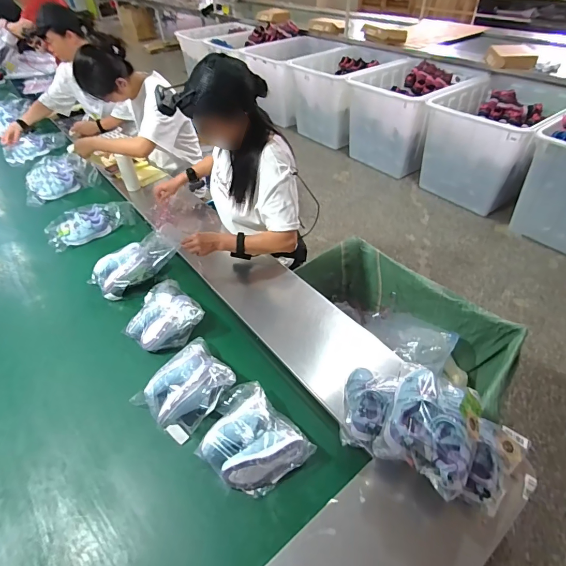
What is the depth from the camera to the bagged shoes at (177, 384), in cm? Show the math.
Edges: (219, 360), (158, 424)
Actual size across the view ≈ 22.1 cm
Size in pixels = √((219 - 158)² + (424 - 360)²) = 88 px
Focal length ≈ 360 px
Distance from the camera = focal length × actual size / size in pixels = 360 × 22.1 / 88 = 90.4 cm
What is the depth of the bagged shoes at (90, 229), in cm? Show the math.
Edges: (47, 238), (134, 209)
Actual size across the view ≈ 36.6 cm
Size in pixels = √((134 - 47)² + (238 - 209)²) = 92 px
Distance from the camera = focal length × actual size / size in pixels = 360 × 36.6 / 92 = 143.2 cm
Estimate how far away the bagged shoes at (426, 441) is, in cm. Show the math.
Edges: (468, 388), (430, 482)
Actual size across the view ≈ 20.3 cm
Size in pixels = √((468 - 430)² + (482 - 388)²) = 101 px
Distance from the camera = focal length × actual size / size in pixels = 360 × 20.3 / 101 = 72.4 cm
